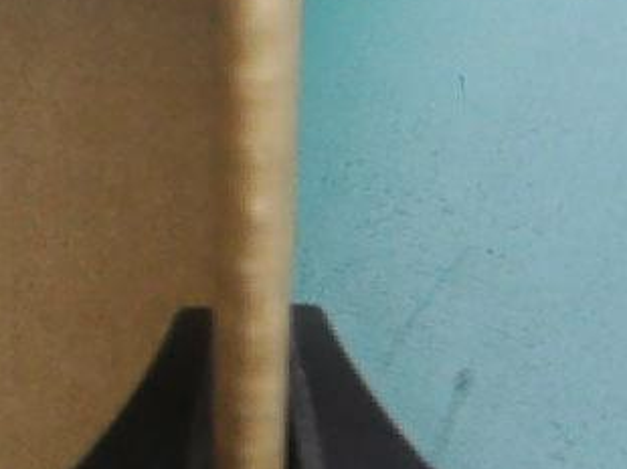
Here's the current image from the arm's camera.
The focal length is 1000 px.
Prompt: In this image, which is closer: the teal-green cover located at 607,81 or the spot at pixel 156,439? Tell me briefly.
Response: The spot at pixel 156,439, by the look of it.

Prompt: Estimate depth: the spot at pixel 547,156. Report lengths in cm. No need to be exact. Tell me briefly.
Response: Close to 47 centimetres.

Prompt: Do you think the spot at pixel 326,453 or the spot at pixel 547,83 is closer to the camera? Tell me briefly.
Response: The spot at pixel 326,453 is nearer the lens.

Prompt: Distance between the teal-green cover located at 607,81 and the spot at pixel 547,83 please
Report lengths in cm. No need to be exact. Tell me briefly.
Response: It's about 3 centimetres.

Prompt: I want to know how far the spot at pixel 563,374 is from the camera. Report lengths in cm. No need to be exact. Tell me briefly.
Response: The camera is 44 centimetres from the spot at pixel 563,374.

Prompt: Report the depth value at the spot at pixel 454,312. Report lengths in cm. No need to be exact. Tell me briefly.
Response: The camera is 45 centimetres from the spot at pixel 454,312.

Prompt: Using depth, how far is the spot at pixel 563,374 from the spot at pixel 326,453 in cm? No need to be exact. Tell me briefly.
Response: They're about 36 centimetres apart.

